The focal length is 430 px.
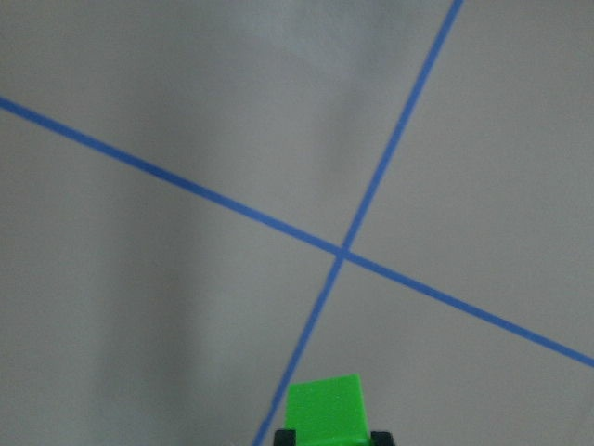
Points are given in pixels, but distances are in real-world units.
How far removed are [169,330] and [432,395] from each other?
310 mm

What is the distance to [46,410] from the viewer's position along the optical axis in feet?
1.48

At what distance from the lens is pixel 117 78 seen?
1.383 feet

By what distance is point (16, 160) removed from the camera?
1.372ft

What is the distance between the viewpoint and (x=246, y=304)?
46.4 cm

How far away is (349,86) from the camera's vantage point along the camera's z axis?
44.7 cm

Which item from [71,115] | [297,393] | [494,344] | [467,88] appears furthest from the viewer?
[494,344]

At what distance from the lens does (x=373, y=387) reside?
488 millimetres

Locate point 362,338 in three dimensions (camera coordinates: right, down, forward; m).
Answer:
(0.072, 0.131, 0.482)

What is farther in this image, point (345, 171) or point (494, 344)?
point (494, 344)

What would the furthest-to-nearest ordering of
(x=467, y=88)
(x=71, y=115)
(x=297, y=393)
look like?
1. (x=467, y=88)
2. (x=71, y=115)
3. (x=297, y=393)

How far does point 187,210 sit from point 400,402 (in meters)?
0.33

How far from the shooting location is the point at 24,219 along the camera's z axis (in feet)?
1.41

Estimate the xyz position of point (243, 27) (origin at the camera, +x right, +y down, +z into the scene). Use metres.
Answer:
(-0.054, -0.194, 0.428)

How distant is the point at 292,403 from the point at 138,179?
327mm

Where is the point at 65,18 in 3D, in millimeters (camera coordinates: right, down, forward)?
(-223, -195, 410)

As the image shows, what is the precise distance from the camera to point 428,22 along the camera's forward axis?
0.45 meters

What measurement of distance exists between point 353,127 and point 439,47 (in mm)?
113

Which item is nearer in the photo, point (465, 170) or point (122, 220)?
point (122, 220)

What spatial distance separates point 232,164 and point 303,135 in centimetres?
8.0

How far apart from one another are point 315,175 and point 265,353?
0.20 metres

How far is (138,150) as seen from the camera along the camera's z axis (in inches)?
16.79
